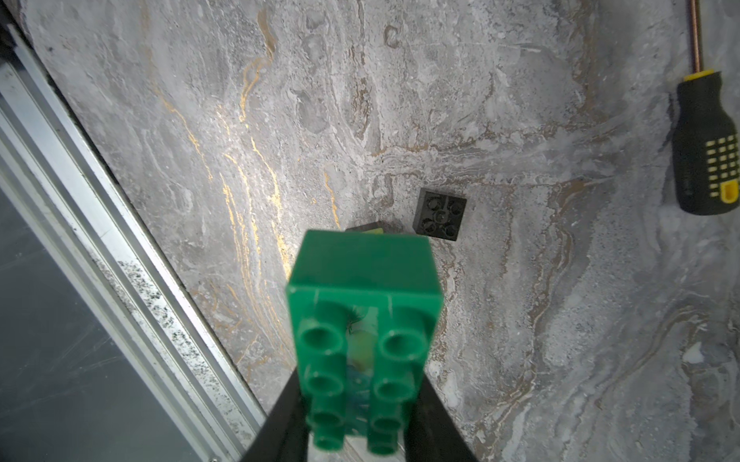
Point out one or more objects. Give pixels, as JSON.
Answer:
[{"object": "long dark green brick", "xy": [363, 275]}, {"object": "screwdriver", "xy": [706, 146]}]

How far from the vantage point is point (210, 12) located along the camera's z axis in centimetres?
18.1

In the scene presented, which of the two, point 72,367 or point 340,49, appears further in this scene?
point 72,367

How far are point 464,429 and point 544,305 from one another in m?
0.145

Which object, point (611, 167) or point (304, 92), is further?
point (611, 167)

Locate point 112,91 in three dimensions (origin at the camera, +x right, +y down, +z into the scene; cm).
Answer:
(-19.7, -10.0, 19.2)

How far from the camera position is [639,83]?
0.203m

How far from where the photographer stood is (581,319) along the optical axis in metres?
0.253

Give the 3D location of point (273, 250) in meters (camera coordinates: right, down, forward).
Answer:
(-0.084, 0.015, 0.228)

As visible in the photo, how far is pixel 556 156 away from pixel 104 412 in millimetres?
481

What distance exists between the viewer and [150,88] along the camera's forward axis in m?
0.192

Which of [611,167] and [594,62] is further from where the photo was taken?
[611,167]

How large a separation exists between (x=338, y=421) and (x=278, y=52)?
0.701 ft

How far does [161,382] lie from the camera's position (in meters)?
0.260

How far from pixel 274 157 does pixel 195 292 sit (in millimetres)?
140

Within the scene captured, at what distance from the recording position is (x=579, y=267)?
0.240 m

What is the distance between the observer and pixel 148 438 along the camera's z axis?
10.93 inches

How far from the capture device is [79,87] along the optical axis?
19.1 cm
